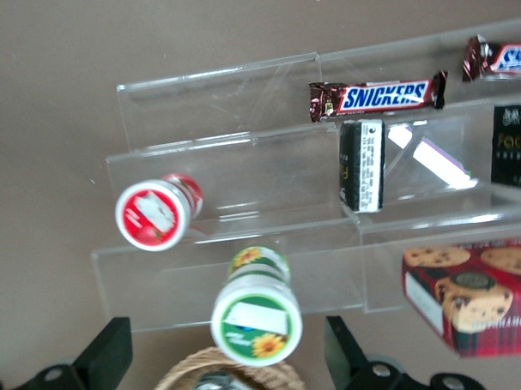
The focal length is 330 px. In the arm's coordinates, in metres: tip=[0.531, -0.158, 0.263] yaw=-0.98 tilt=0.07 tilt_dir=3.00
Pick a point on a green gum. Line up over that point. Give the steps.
Green gum: pixel (256, 318)
Going straight down, the gripper lands at: (245, 244)
Error right in the image ≈ 0.011 m
Error up in the image ≈ -0.022 m
Image right, in the arm's axes = (cos(yaw), sin(yaw)) = (cos(-0.98), sin(-0.98)) = (0.557, -0.830)
Image up, in the arm's axes = (-sin(yaw), cos(yaw)) = (0.830, 0.557)
Move = error right × image right + error up × image up = 0.011 × (0.557, -0.830) + (-0.022) × (0.830, 0.557) = (-0.012, -0.021) m
New position = tip + move = (0.531, -0.158) + (-0.012, -0.021) = (0.519, -0.179) m
Distance to move = √((-0.012)² + (-0.021)²) = 0.024 m
Already lined up (within 0.02 m)? 0.024 ≥ 0.02, so no
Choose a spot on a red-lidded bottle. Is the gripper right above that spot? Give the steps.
Red-lidded bottle: pixel (151, 215)
Going straight down, the gripper lands at: (245, 244)
Error right in the image ≈ -0.071 m
Error up in the image ≈ 0.028 m
Image right, in the arm's axes = (cos(yaw), sin(yaw)) = (cos(-0.98), sin(-0.98)) = (0.557, -0.830)
Image up, in the arm's axes = (-sin(yaw), cos(yaw)) = (0.830, 0.557)
Move = error right × image right + error up × image up = -0.071 × (0.557, -0.830) + 0.028 × (0.830, 0.557) = (-0.016, 0.075) m
New position = tip + move = (0.531, -0.158) + (-0.016, 0.075) = (0.515, -0.083) m
Distance to move = √((-0.016)² + 0.075²) = 0.077 m
Lined up (within 0.02 m)? 0.077 ≥ 0.02, so no
